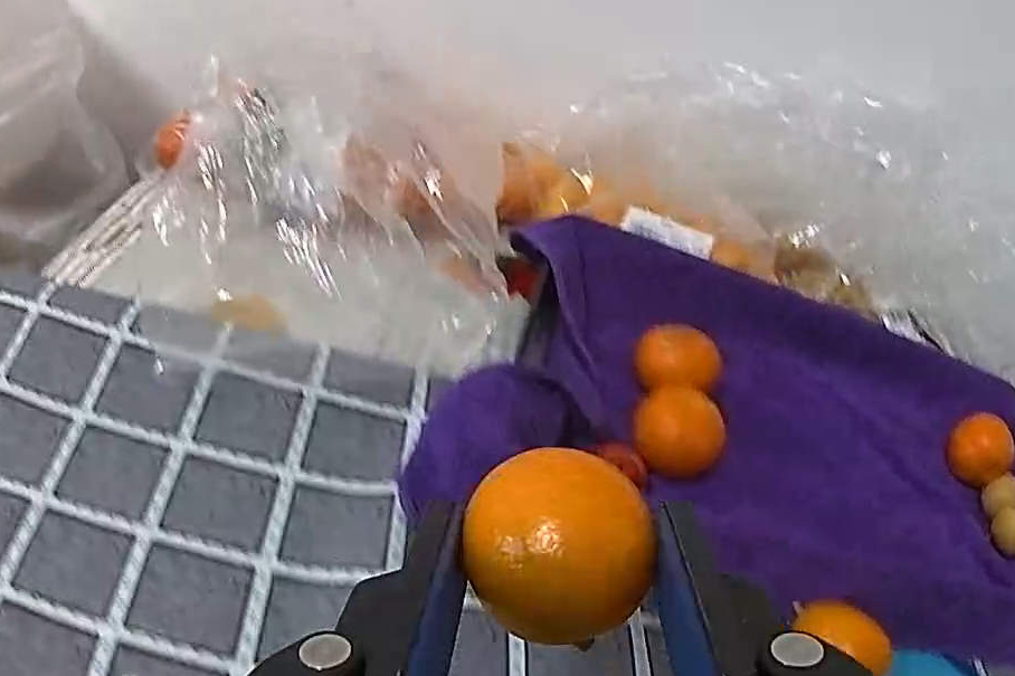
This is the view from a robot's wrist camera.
**Question:** If you stood opposite the camera facing the lens, which side is the grey checked cloth at (100, 489) on, right or left? Format: JSON
**Answer:** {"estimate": "right"}

**Question:** Would swinging the camera right bring the grey checked cloth at (100, 489) closer to the middle of the image? Format: JSON
**Answer:** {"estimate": "no"}

